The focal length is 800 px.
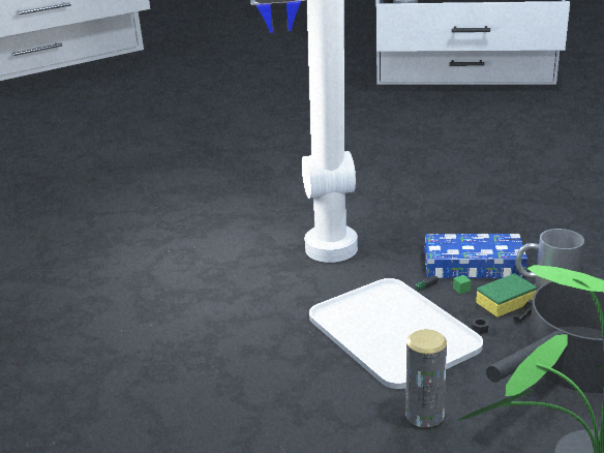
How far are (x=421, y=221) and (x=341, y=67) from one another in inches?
16.74

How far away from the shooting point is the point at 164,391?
1.19 meters

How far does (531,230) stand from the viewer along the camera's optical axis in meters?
1.57

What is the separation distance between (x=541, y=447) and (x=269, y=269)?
2.049ft

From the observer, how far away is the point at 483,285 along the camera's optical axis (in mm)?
1345

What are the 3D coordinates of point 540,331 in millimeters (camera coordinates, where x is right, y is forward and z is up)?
(347, 1152, -153)

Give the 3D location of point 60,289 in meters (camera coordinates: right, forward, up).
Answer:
(-0.441, 1.473, -0.114)

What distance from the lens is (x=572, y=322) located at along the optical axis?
1.27 metres

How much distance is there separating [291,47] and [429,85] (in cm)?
65.8

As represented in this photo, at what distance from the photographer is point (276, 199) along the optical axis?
176.2cm

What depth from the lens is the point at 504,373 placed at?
3.288 ft

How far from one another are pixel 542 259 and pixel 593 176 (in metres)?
0.53

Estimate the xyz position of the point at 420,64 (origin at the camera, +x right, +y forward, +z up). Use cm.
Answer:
(35.2, 238.3, 48.1)

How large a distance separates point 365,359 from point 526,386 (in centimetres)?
38.3

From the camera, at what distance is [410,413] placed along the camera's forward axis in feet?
3.57

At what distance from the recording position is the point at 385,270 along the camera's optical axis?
1468mm

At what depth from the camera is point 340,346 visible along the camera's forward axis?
4.146ft

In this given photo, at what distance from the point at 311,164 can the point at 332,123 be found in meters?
0.09
